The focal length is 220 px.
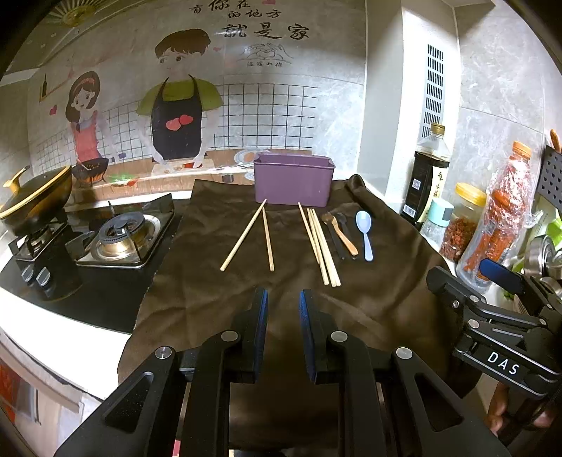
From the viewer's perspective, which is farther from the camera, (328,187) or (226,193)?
(226,193)

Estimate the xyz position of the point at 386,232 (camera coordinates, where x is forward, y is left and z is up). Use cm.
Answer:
(42.5, -22.3, 0.9)

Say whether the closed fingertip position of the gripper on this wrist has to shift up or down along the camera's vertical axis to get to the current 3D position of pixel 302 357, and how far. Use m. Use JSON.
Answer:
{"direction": "down", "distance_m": 0.098}

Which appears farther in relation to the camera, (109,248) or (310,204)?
(310,204)

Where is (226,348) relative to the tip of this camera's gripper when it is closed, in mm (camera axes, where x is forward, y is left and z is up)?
(-61, 20, -6)

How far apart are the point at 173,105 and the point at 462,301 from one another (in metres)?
0.696

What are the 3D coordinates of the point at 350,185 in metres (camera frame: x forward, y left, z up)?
(0.544, -0.181, 0.138)

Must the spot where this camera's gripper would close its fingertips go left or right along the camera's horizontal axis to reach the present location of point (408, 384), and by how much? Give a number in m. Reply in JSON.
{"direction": "right", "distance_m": 0.040}

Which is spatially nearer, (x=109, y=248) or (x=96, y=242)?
(x=109, y=248)

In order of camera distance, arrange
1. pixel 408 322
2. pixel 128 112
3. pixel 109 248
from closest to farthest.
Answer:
pixel 408 322
pixel 109 248
pixel 128 112

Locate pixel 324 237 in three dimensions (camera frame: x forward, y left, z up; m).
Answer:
(0.405, -0.080, 0.000)

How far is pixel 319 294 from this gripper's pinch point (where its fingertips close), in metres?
0.173

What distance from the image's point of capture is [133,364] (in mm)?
166

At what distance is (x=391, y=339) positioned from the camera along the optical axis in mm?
225

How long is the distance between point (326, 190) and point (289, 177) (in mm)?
93

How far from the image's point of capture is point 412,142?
0.402 m

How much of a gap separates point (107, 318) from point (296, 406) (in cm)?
27.5

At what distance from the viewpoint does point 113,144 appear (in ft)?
1.614

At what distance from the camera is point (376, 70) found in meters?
0.412

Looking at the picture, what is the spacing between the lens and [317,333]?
8.3 cm

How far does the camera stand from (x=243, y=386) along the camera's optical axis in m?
0.179

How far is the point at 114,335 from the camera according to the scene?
20.2cm

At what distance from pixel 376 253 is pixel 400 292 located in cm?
10.1

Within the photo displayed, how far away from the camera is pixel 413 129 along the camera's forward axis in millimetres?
384

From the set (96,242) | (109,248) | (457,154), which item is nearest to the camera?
(109,248)

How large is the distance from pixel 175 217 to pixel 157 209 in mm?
48

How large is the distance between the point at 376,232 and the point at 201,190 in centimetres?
45.2
